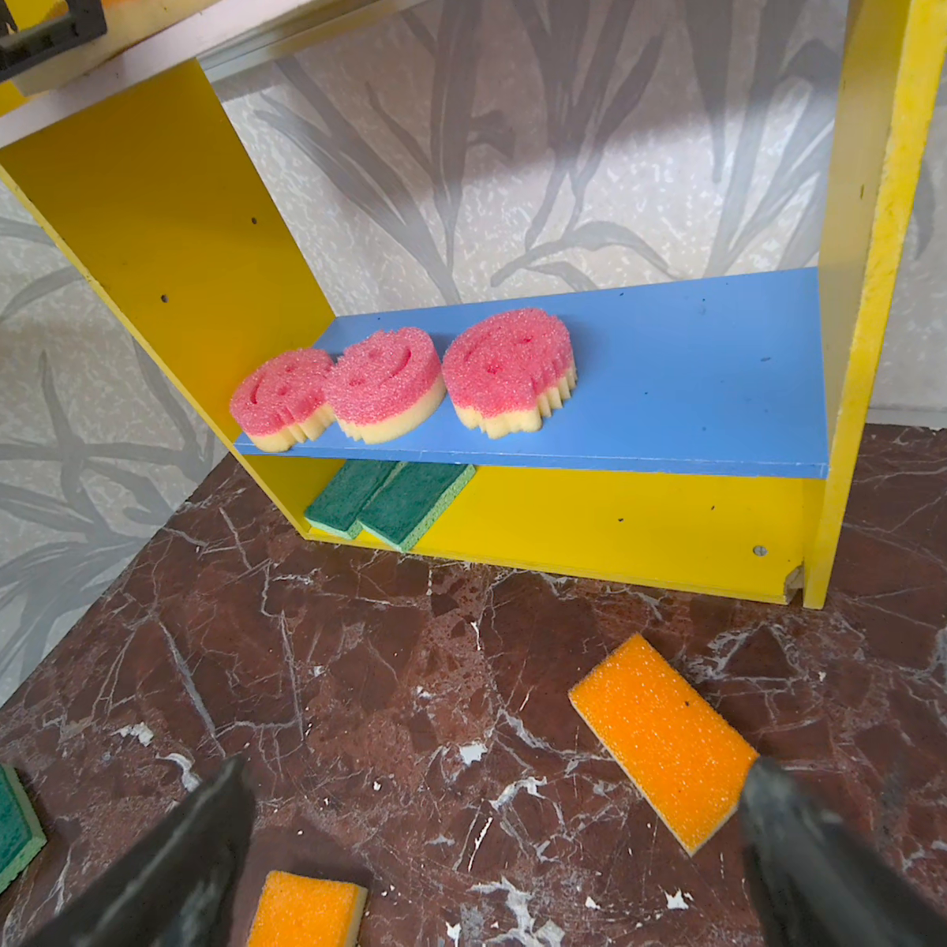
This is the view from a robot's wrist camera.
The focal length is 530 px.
Q: Which of the gripper's sides, right or left, faces the orange sponge at pixel (664, 735) from the wrist camera's view?
A: Right
Q: Which side edge of the frame is the blue board at pixel (701, 372) closest to: right or left?
A: Right
Q: If the camera pans steadily, which direction, right or left, makes the orange sponge at pixel (664, 735) drop out of view soonest?
A: Left
